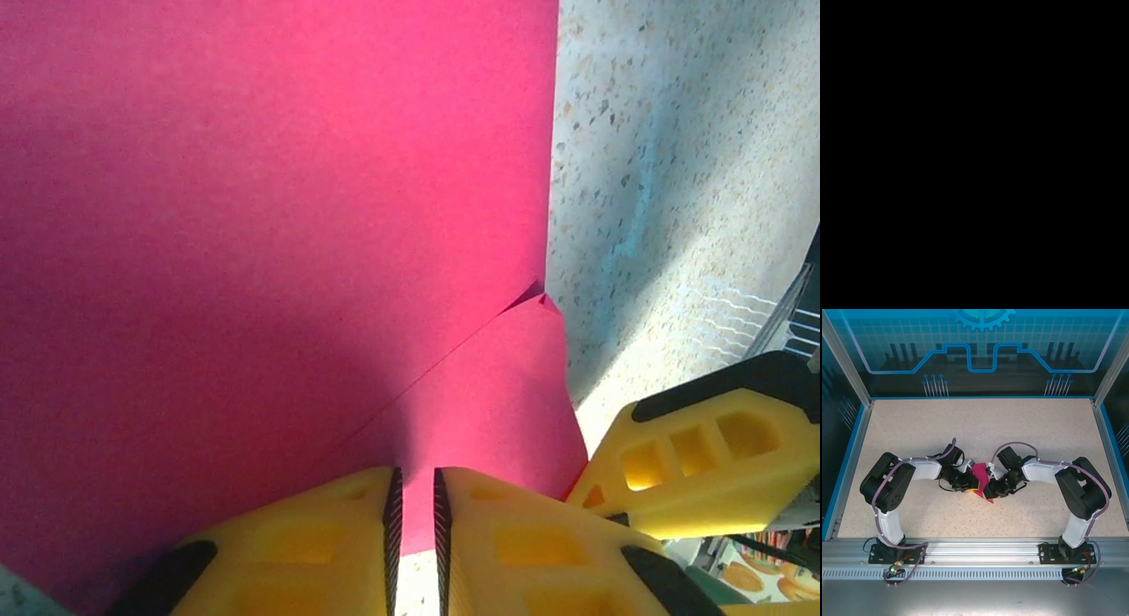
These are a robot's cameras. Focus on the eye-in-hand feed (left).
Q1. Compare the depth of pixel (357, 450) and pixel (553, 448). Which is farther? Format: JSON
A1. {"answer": "pixel (553, 448)"}

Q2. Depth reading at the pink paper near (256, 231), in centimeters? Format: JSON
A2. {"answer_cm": 5.6}

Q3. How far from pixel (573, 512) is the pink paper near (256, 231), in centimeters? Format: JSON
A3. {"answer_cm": 5.7}

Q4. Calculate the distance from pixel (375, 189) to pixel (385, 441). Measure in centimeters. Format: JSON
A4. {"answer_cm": 4.4}

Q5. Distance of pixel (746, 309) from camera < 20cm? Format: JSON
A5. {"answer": false}

